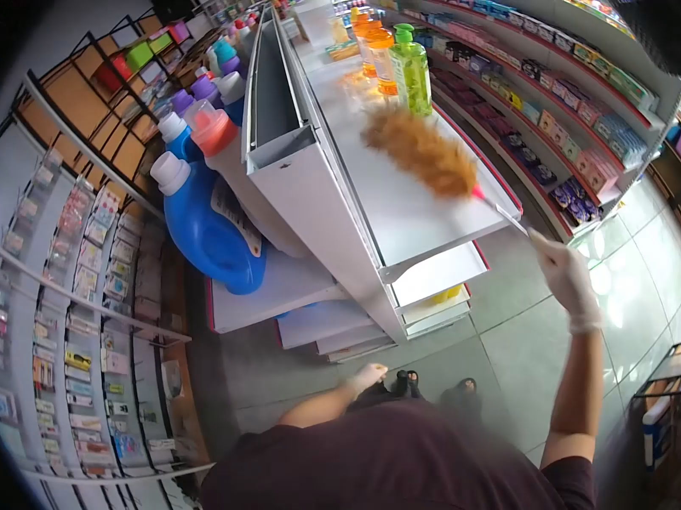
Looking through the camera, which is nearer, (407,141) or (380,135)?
(407,141)

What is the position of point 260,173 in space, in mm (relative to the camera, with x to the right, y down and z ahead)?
(-62, -63, 188)

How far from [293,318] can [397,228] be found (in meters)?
0.456

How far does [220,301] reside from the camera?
0.512 m

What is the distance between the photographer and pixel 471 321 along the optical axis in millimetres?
1212

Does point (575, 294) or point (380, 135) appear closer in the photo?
point (575, 294)

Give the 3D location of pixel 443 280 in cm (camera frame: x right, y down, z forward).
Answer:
(28.0, 7.1, 67.6)

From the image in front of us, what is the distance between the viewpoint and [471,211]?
43.6cm

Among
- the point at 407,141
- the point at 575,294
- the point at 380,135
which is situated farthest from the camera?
the point at 380,135

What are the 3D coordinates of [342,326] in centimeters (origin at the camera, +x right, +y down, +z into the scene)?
(0.3, 21.8, 78.1)

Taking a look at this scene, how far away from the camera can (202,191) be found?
1.165 ft

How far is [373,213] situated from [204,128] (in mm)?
331

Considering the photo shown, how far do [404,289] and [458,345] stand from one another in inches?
29.80

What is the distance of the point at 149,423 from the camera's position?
3.452 ft

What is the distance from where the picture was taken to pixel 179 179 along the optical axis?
1.043 feet

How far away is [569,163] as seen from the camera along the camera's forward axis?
0.953 metres

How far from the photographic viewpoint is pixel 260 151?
202 millimetres

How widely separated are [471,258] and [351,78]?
2.138 ft

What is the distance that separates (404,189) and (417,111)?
9.04 inches

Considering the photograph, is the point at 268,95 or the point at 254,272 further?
the point at 254,272

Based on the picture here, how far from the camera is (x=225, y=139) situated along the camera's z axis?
29.0 cm

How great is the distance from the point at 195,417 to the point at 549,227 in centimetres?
261.1

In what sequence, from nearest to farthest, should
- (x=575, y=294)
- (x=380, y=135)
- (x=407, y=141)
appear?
(x=575, y=294) < (x=407, y=141) < (x=380, y=135)
